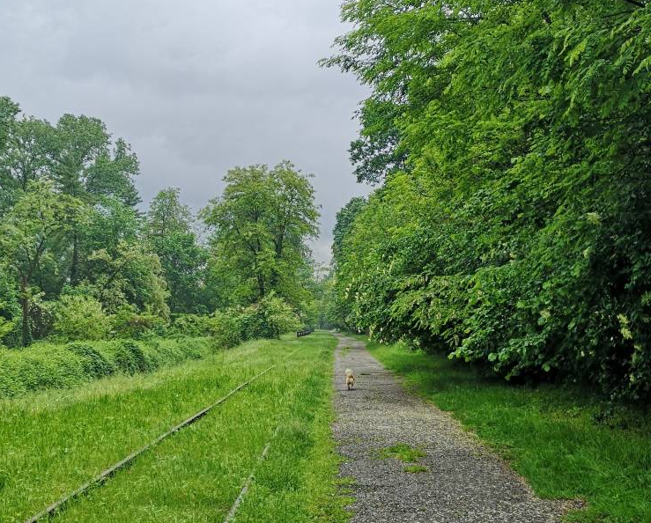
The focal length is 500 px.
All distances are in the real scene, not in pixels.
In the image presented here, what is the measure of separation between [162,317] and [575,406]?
35369mm

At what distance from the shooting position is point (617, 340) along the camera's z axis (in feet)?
22.7

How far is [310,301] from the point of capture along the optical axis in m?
45.1

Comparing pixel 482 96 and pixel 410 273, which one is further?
pixel 410 273

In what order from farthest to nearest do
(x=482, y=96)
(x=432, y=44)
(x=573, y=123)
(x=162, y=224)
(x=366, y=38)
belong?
(x=162, y=224) → (x=366, y=38) → (x=432, y=44) → (x=482, y=96) → (x=573, y=123)

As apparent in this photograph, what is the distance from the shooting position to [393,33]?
9547mm

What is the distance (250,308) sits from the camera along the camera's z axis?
128 ft

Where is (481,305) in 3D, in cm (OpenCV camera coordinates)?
(257, 74, 837)

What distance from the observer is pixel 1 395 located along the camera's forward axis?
43.8 feet

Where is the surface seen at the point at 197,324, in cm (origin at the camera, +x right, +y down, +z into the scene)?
(-1056, 523, 4118)

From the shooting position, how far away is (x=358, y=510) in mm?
5149

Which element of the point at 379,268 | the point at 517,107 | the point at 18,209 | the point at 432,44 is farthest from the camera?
the point at 18,209

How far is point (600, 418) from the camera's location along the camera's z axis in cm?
796

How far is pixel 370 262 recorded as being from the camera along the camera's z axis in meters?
16.0

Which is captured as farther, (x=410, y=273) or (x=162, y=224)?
(x=162, y=224)

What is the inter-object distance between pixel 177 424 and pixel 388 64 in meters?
7.94

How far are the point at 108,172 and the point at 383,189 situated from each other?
48530 millimetres

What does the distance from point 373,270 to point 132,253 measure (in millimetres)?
28902

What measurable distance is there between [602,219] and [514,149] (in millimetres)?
4689

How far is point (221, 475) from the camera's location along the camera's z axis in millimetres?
5901

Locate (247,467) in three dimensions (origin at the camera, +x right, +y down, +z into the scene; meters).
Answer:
(-1.00, 2.63, 6.27)

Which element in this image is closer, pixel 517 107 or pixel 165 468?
pixel 165 468

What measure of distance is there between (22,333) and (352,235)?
23501 mm
